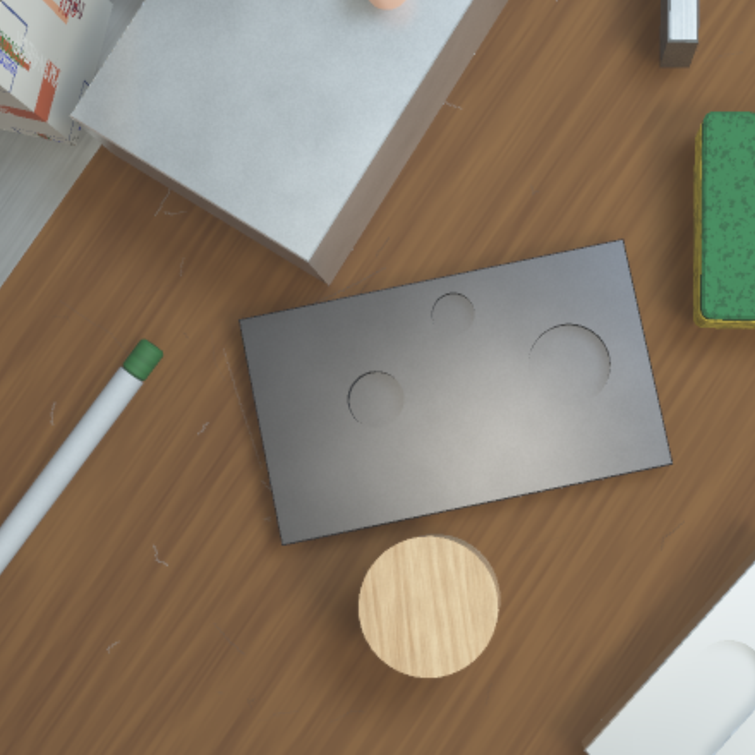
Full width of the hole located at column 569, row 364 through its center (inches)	1.0 in
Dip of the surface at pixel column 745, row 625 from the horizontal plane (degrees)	0 degrees
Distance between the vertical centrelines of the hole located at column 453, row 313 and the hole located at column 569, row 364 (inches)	1.6 in
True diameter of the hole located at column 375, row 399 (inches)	0.7 in
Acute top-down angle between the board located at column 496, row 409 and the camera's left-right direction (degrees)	11 degrees
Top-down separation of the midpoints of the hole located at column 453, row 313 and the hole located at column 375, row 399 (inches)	1.5 in
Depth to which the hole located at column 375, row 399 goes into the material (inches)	0.2 in
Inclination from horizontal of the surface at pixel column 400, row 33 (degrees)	0 degrees
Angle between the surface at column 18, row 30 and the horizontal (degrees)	90 degrees
